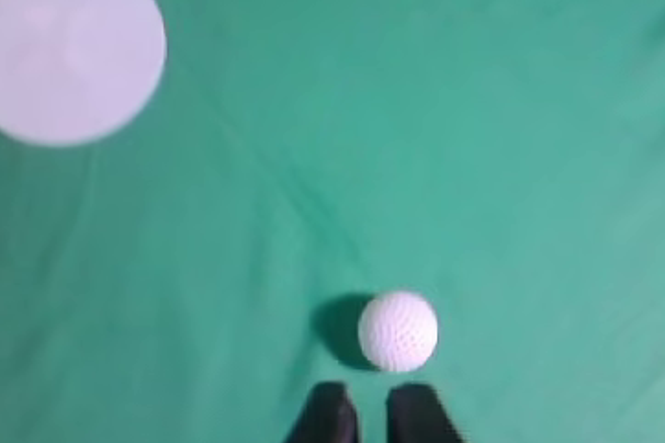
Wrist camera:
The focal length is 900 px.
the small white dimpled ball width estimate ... 3.9cm.
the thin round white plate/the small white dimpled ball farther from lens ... The thin round white plate.
